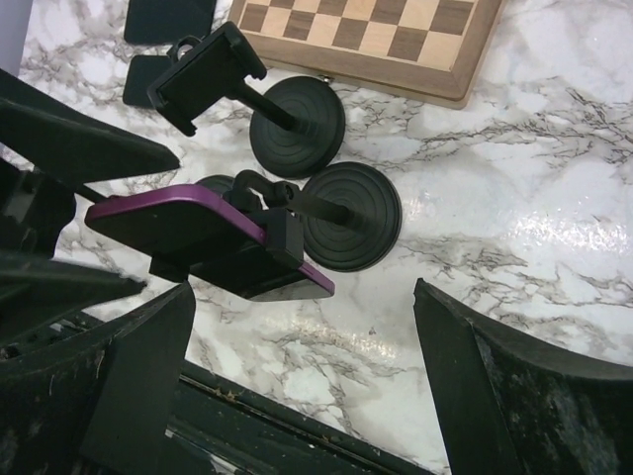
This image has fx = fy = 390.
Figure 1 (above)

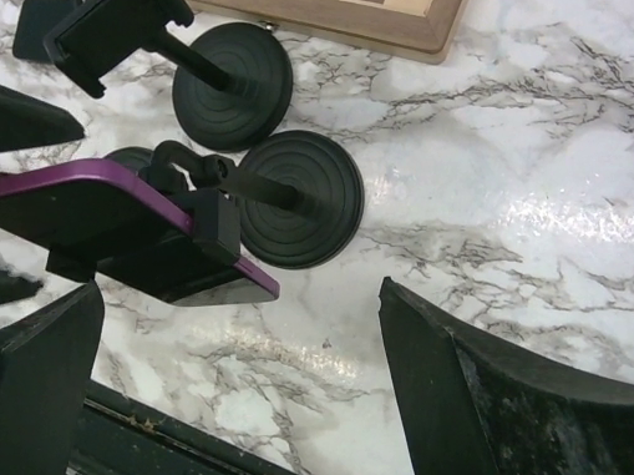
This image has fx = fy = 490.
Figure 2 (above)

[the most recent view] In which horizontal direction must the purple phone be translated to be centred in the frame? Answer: Right
